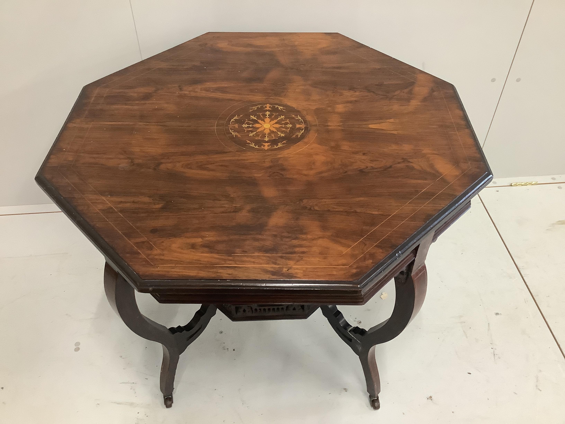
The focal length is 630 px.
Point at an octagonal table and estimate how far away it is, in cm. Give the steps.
Position in the image: (267, 182)
Edge pixels: (43, 189), (490, 179)
Size in pixels = sqrt((490 - 43)^2 + (189 - 179)^2) = 447 px
Actual size: about 90.0 cm
Depth = focal length * actual size / size in pixels = 630 * 90.0 / 447 = 126.8 cm
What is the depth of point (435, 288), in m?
1.81
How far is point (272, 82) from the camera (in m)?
1.45
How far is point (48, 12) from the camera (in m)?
1.62
